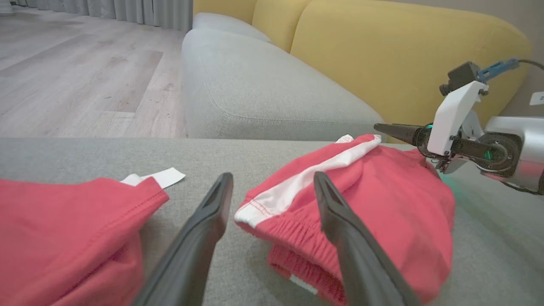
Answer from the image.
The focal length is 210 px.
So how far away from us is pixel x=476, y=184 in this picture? It's about 33.3 cm away.
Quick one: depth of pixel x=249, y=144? About 29.0 cm from the camera.
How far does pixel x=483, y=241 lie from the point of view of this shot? The camera is 21.3 cm from pixel x=483, y=241.
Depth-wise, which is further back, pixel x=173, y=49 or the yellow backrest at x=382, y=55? That would be pixel x=173, y=49.
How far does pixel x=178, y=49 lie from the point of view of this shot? It's about 198.1 cm away.
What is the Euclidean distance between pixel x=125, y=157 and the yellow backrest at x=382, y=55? Around 82.4 cm.
